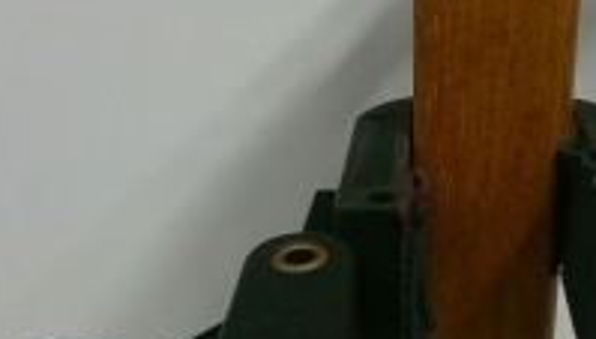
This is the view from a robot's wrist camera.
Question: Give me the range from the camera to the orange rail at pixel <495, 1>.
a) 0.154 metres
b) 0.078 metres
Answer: b)

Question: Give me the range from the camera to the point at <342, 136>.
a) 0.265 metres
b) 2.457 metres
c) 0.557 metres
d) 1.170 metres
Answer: a)

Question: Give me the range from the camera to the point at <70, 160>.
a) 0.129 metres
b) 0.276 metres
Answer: b)

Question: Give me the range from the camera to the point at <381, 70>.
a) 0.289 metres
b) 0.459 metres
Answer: a)

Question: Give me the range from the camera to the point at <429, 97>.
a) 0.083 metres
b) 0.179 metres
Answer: a)

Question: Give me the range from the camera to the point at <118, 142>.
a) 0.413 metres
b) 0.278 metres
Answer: b)

